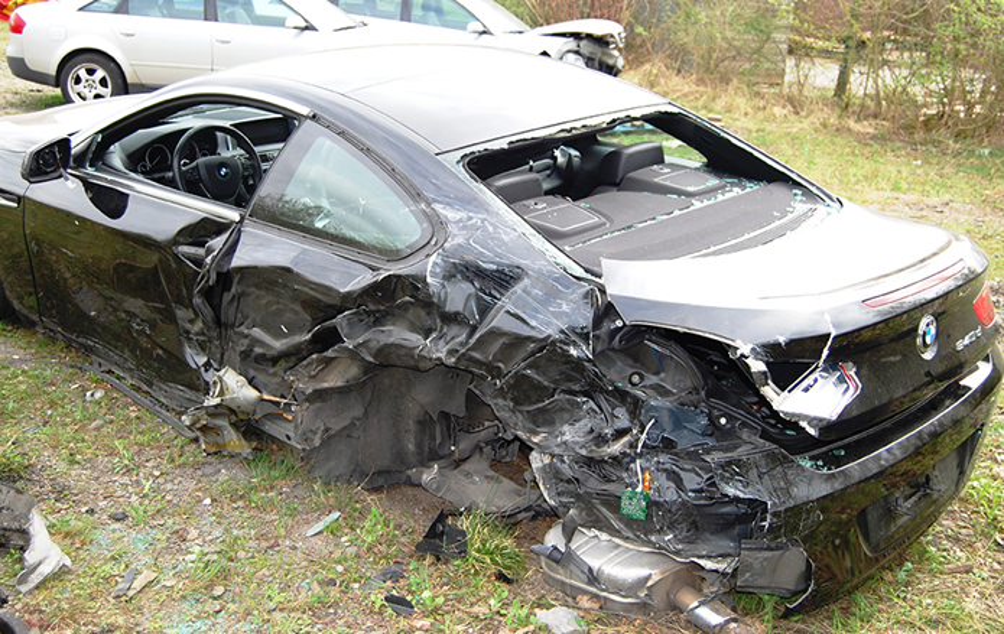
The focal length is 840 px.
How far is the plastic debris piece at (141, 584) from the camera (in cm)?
272.9
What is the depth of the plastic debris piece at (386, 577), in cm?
278.1
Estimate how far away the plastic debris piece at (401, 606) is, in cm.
265.4
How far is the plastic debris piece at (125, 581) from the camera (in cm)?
271.3
